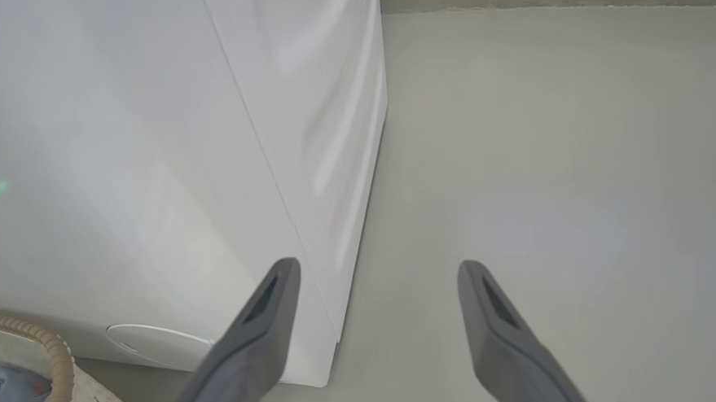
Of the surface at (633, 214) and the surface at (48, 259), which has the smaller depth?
The surface at (48, 259)
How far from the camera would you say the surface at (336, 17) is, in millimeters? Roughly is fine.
313 mm
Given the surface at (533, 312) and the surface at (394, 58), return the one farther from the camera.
The surface at (394, 58)
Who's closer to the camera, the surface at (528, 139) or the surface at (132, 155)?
The surface at (132, 155)
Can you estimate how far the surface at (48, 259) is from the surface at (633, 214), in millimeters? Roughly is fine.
512 mm
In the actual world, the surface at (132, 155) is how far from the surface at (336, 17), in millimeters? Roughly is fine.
225 mm
